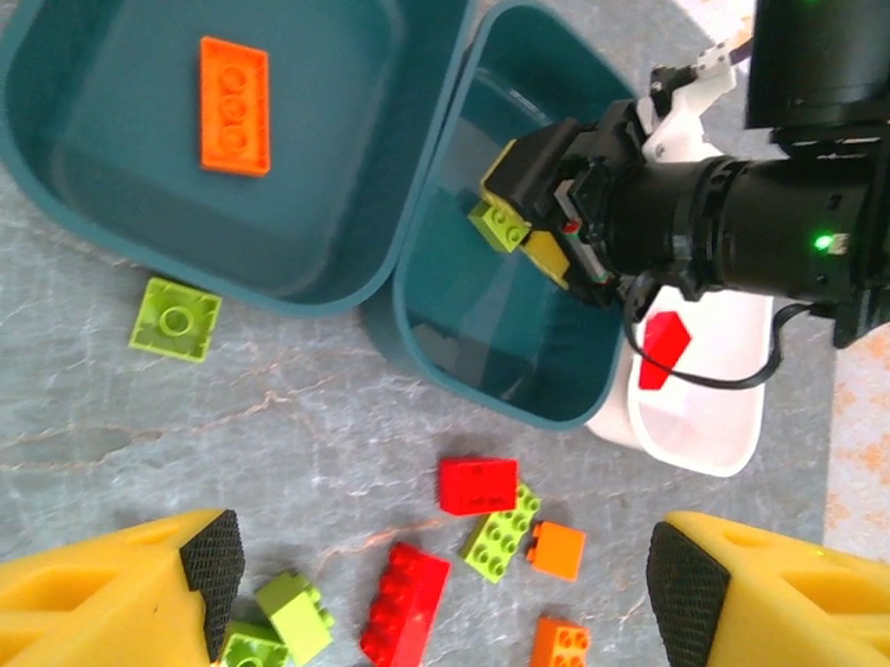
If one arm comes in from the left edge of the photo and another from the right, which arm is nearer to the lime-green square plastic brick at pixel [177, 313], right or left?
left
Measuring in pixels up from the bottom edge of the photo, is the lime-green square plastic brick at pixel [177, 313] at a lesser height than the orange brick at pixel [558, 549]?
no
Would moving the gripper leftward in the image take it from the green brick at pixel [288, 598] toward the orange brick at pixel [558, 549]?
no
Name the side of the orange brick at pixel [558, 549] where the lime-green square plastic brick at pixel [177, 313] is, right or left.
left
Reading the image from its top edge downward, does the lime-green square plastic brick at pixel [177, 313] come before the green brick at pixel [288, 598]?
yes
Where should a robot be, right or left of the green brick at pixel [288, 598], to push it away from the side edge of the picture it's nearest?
left
